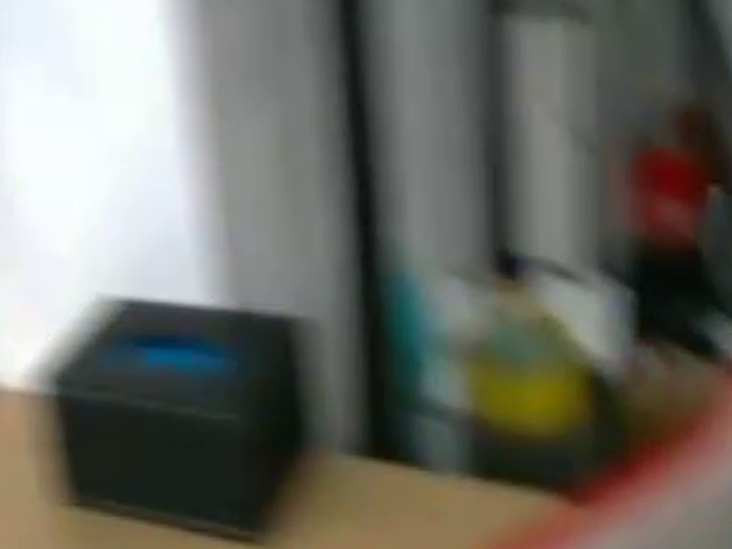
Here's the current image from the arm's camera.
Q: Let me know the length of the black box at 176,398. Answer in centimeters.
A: approximately 20.5 cm
